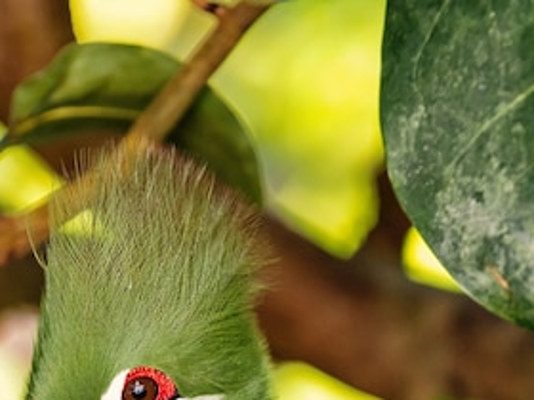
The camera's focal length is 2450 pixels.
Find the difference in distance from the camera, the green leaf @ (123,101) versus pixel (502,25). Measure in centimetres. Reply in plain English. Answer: Along the optical axis, the green leaf @ (123,101) is offset behind pixel (502,25) by 14.6 cm.
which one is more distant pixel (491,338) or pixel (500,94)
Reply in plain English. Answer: Of the two, pixel (491,338) and pixel (500,94), the farther is pixel (491,338).
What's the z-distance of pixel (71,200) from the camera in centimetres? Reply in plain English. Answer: The camera sees pixel (71,200) at a depth of 66.0 cm.
